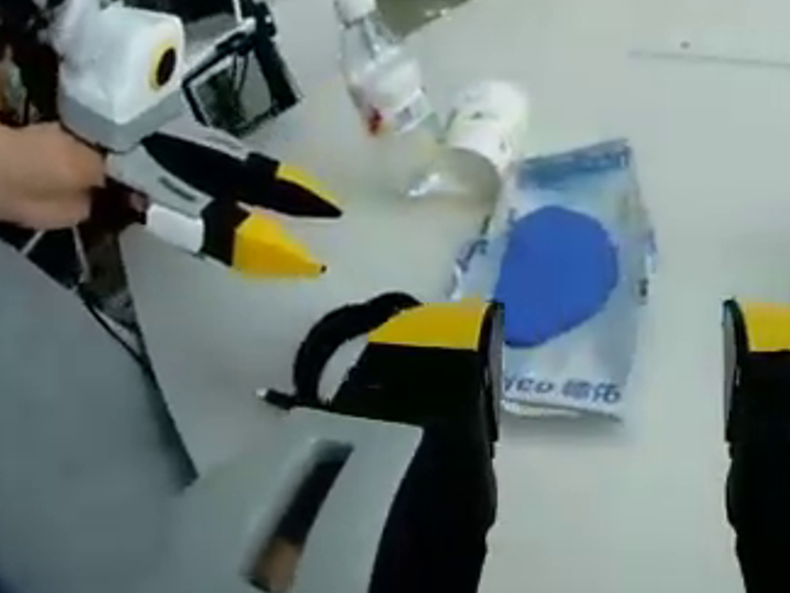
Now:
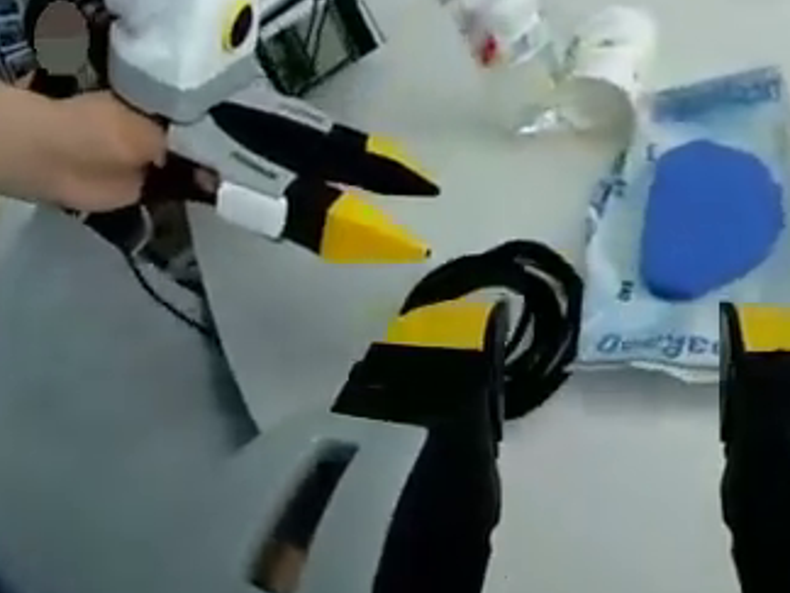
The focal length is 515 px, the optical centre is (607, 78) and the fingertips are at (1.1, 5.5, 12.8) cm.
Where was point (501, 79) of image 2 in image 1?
[388, 146]
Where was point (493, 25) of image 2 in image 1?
[377, 100]
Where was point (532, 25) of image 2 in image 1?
[414, 98]
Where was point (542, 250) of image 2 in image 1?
[412, 301]
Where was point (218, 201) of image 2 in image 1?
[147, 220]
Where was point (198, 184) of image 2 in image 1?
[131, 206]
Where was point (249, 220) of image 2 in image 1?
[174, 237]
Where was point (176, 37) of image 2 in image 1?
[111, 82]
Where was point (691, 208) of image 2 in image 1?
[539, 267]
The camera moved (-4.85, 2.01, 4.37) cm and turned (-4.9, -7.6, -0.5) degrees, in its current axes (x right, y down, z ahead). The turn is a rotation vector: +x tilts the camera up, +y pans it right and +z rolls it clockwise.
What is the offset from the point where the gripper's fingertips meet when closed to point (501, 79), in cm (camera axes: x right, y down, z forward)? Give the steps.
Same point in image 1: (388, 146)
Lens distortion: too large to triangulate
Estimated depth: about 36.9 cm
Right of the camera: about -7.8 cm
Down from the camera: about 0.1 cm
From the fingertips = (right, down, depth) - fingertips = (-7.8, 0.1, 36.9) - (1.1, 5.5, 12.8) = (-8.9, -5.4, 24.1) cm
Between the fingers? no
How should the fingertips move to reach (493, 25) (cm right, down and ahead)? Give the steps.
Same point in image 1: (377, 100)
Lens distortion: too large to triangulate
Estimated depth: about 34.4 cm
Right of the camera: about -7.8 cm
Down from the camera: about -3.6 cm
From the fingertips = (right, down, depth) - fingertips = (-7.8, -3.6, 34.4) - (1.1, 5.5, 12.8) = (-8.9, -9.1, 21.6) cm
Between the fingers? no
